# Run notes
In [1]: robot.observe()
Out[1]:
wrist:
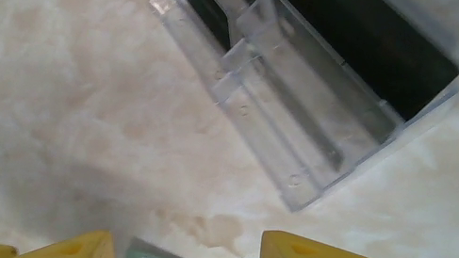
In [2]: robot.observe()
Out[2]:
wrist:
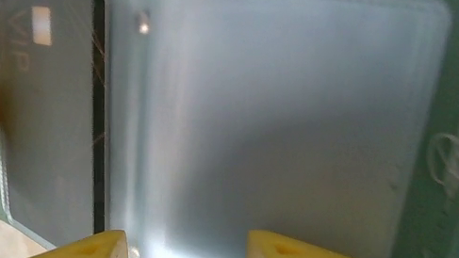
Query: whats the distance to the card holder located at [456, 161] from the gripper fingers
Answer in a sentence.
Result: Measured from the fingertips, the card holder located at [456, 161] is 2.5 inches away.
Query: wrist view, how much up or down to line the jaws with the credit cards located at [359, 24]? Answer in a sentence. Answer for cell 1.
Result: In gripper coordinates, the vertical delta from the gripper's pointing axis to the credit cards located at [359, 24] is 1.6 inches up.
